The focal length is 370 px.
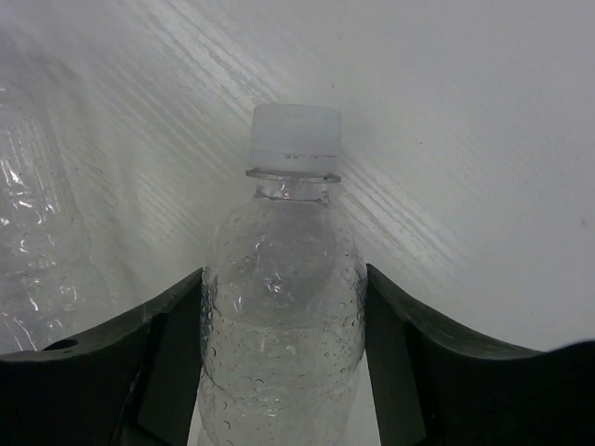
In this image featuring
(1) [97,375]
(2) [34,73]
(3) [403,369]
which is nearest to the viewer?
(1) [97,375]

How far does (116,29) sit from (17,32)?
4.1cm

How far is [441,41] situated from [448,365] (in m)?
0.146

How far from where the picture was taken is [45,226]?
169mm

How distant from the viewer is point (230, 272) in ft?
0.391

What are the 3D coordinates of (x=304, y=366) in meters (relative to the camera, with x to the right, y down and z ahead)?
(0.002, 0.045, 0.118)

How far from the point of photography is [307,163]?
121 millimetres

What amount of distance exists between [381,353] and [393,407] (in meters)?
0.016

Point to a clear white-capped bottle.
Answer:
(284, 308)

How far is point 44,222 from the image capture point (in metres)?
0.169

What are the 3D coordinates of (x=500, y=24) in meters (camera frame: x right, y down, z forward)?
(0.087, -0.087, 0.157)

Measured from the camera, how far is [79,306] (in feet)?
0.585

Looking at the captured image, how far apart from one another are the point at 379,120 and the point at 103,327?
134mm

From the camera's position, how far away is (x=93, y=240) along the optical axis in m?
0.172

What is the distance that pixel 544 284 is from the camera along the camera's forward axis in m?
0.185

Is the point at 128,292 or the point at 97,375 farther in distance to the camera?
the point at 128,292

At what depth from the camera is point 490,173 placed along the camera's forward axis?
171 millimetres

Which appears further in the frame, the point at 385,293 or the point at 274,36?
the point at 274,36
